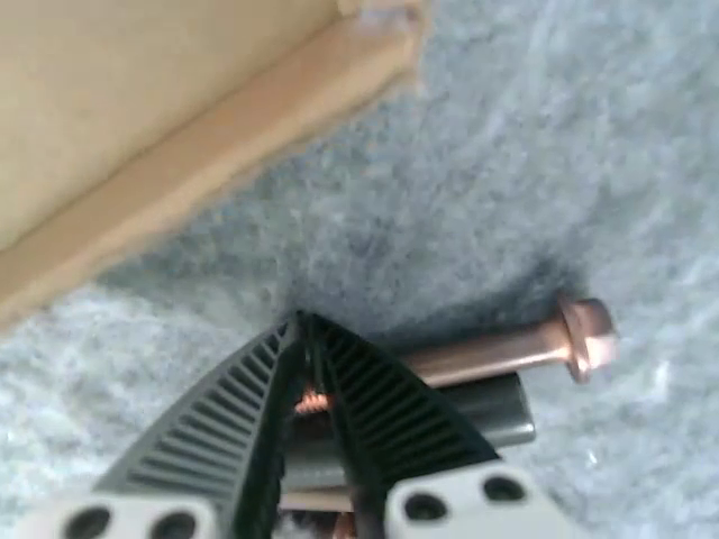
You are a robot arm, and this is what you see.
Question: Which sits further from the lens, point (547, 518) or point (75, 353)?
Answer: point (75, 353)

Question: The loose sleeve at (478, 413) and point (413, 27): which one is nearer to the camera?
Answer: point (413, 27)

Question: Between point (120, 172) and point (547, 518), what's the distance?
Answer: 8.5cm

